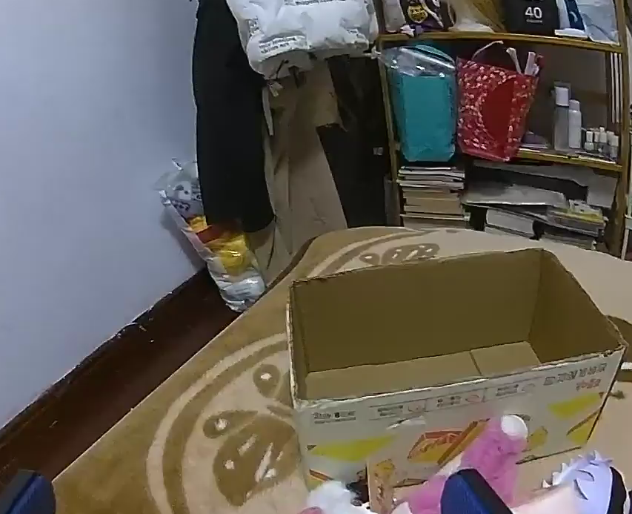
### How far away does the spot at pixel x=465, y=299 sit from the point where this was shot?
Somewhere near 0.412 meters.

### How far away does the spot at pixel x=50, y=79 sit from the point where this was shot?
Somewhere near 0.965 meters.

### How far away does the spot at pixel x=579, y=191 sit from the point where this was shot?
Somewhere near 1.193 meters.

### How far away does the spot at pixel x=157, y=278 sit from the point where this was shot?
Somewhere near 1.347 meters.

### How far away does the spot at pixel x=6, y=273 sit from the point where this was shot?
Somewhere near 0.911 meters.

